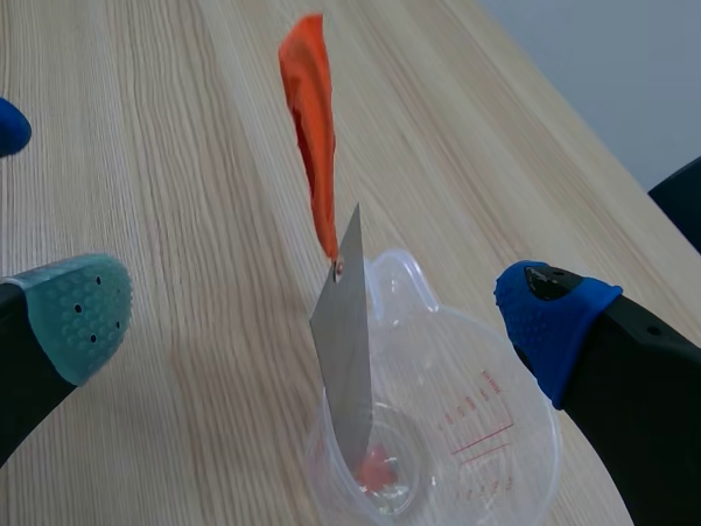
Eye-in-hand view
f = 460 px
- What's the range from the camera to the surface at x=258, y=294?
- 27.0 cm
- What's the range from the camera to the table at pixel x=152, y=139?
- 31.5 cm
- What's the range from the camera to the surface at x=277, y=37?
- 42.8 cm
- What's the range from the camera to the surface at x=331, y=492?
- 21.9 cm
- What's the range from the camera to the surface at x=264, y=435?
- 22.6 cm
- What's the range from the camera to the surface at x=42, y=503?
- 18.7 cm
